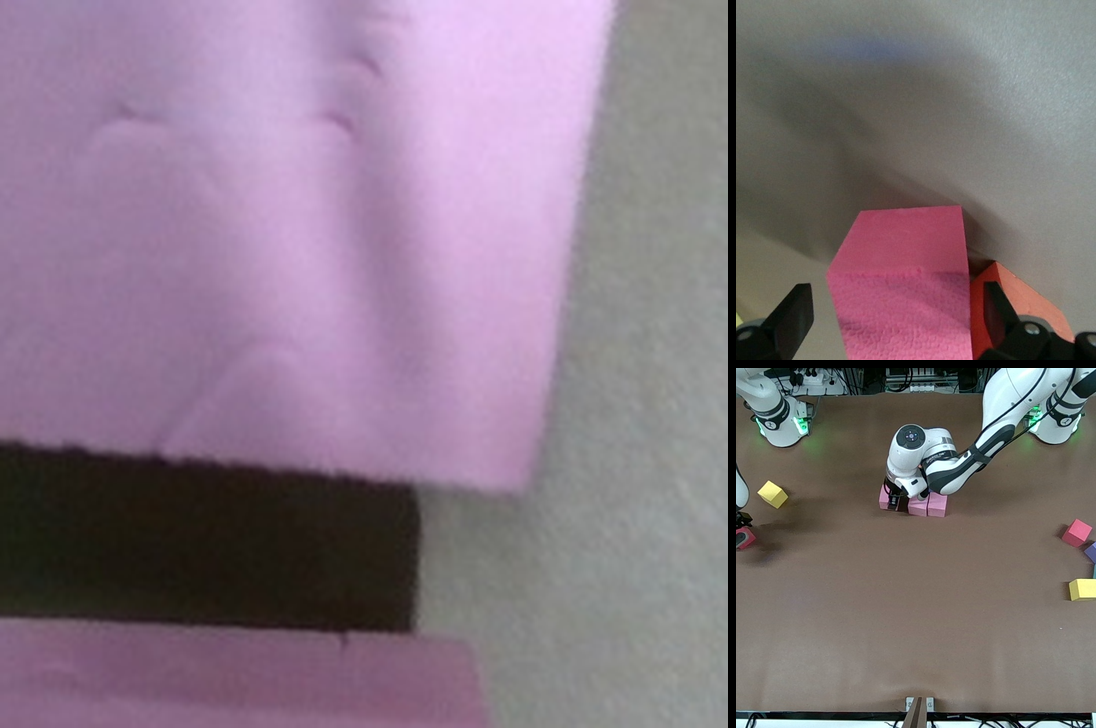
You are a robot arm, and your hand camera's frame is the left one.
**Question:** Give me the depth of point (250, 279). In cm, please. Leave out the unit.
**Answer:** 11.4

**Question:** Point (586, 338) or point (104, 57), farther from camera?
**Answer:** point (586, 338)

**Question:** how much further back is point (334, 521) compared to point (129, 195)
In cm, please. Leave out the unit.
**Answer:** 7.4

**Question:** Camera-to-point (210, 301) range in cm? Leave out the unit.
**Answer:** 11.5

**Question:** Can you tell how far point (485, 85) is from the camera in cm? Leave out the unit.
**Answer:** 10.9

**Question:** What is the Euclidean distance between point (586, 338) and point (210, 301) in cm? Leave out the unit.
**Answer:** 7.4

